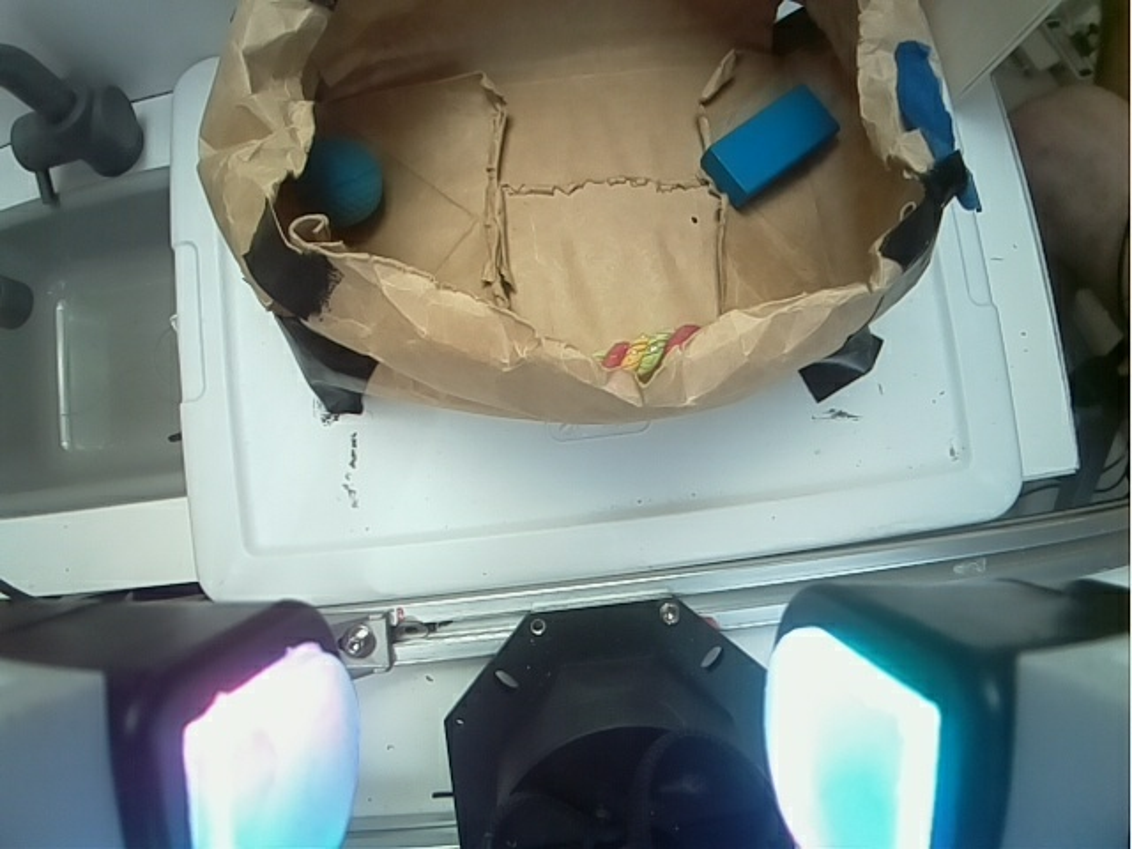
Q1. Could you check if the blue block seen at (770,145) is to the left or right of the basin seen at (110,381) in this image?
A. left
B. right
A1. B

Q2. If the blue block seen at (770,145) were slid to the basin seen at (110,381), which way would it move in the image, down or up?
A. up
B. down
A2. B

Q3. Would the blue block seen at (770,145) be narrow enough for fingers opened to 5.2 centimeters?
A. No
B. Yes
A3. B

